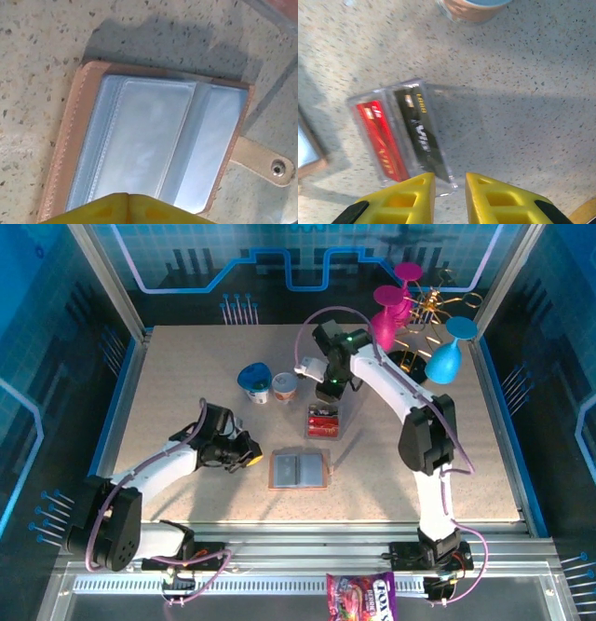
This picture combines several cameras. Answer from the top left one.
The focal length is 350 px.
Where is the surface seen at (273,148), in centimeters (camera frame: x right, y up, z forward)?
(12.1, -3.5, 35.8)

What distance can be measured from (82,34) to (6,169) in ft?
0.21

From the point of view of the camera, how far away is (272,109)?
0.32 meters

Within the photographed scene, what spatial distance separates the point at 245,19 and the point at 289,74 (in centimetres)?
11.0

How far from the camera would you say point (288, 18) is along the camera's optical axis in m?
0.25

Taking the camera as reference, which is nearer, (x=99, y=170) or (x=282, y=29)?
(x=99, y=170)

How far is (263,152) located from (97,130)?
0.16 m

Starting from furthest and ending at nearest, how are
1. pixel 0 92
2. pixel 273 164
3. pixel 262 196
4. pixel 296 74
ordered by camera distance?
pixel 262 196
pixel 296 74
pixel 273 164
pixel 0 92

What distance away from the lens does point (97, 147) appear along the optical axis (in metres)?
0.16

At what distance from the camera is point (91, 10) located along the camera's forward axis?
14.1cm

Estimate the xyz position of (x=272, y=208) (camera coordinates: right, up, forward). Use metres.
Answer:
(0.144, -0.113, 0.435)

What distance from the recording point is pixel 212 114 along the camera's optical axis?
0.22 meters

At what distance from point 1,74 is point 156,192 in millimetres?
120

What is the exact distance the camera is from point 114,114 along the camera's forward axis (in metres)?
0.16

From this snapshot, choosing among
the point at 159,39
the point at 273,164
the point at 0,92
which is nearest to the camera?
the point at 0,92

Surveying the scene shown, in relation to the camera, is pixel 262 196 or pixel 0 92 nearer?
pixel 0 92

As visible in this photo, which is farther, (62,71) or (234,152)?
(234,152)

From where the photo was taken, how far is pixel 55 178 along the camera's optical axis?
15.5 cm

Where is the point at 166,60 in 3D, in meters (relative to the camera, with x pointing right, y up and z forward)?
(0.009, 0.028, 0.188)

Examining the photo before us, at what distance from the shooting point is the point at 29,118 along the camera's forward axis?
0.14 metres

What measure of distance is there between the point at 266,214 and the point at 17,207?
1.127ft

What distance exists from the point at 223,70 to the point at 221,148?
56mm

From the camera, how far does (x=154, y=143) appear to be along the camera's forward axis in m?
0.19
